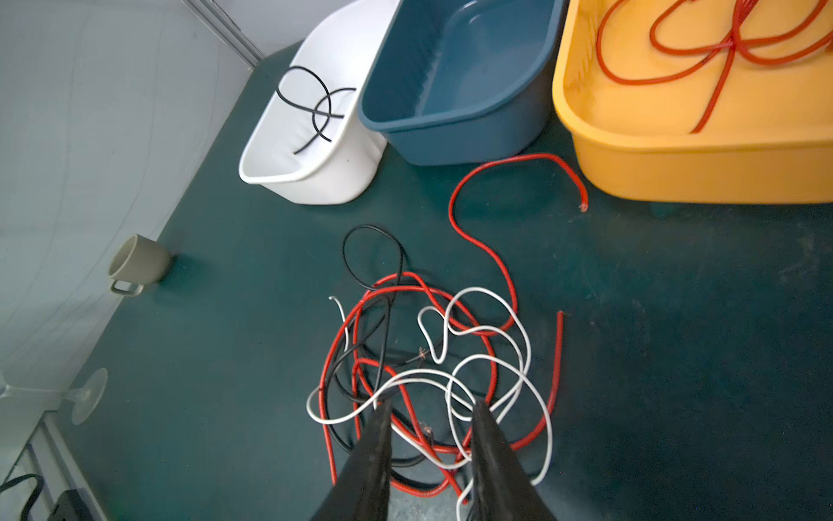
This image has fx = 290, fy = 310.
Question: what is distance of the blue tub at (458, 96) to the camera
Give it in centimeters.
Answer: 29.9

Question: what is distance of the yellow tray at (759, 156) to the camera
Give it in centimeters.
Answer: 11.8

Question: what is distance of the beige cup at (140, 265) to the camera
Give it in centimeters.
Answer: 42.4

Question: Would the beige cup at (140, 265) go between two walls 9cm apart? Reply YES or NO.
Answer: YES

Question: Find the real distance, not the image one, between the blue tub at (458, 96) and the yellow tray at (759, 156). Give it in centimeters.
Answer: 23.8

